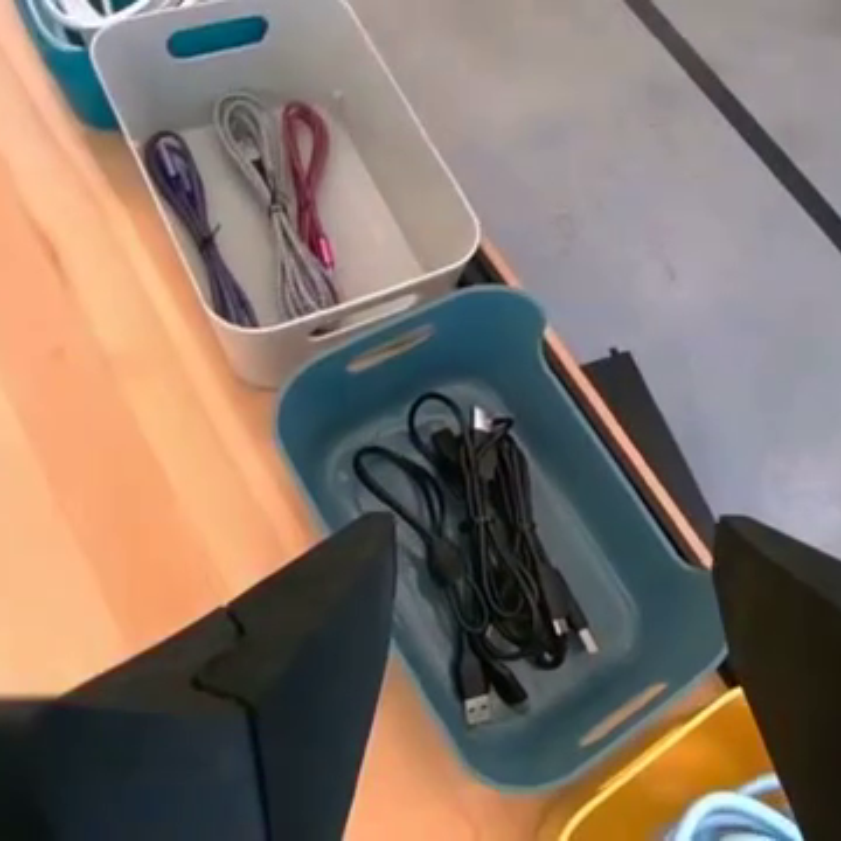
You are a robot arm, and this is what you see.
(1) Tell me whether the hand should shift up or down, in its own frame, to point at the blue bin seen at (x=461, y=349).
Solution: down
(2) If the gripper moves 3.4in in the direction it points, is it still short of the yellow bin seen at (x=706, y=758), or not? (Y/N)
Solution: Y
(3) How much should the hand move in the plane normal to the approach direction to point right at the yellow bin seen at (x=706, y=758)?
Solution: right 3.6in; down 8.7in
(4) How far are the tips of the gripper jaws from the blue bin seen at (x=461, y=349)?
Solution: about 11.5in
